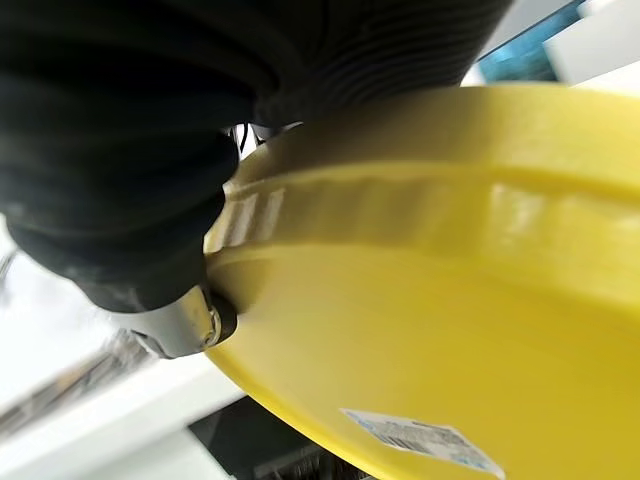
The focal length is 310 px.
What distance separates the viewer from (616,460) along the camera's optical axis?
8.5cm

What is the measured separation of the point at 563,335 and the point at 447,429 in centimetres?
7.7

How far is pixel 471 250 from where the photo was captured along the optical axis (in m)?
0.047

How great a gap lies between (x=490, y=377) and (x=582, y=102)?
2.33 inches

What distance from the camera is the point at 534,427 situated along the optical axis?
8.7 cm

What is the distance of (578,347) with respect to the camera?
53 millimetres

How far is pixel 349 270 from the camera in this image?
0.211 feet

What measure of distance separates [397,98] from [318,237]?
0.032 m

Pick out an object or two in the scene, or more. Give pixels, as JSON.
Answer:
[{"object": "plate", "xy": [450, 301]}]

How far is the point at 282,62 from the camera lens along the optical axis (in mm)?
57

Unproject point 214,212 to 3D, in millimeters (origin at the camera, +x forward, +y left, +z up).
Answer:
(63, 19, 9)

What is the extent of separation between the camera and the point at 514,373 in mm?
69

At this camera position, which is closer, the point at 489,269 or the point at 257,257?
the point at 489,269

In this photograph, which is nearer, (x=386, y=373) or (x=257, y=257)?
(x=257, y=257)

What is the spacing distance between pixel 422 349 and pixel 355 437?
0.107m

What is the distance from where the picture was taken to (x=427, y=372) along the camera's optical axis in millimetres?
86

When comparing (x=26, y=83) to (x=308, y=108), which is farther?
(x=308, y=108)

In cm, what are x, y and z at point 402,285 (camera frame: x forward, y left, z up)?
(6.1, -1.9, -0.5)
